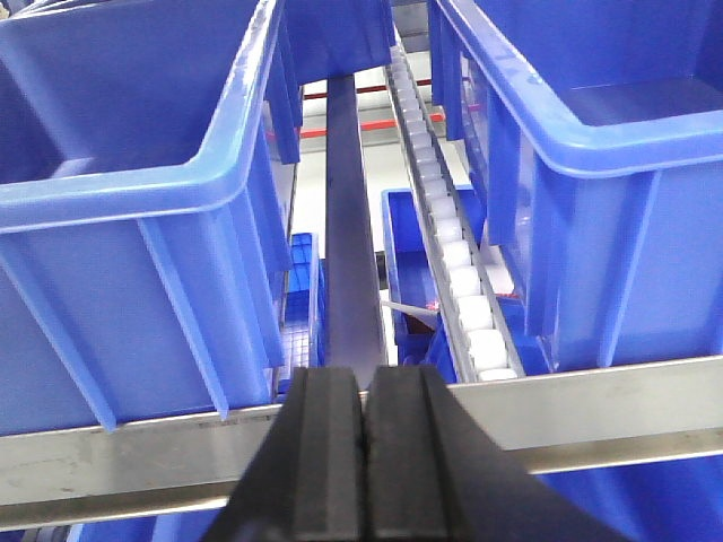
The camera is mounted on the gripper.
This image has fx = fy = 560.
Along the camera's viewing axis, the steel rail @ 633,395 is 0.333 m out.
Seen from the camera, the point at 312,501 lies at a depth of 0.073 m.
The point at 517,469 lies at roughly 0.078 m from the camera.
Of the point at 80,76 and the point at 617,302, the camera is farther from the point at 80,76.
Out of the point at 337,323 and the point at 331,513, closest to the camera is the point at 331,513.
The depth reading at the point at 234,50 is 0.611 m.
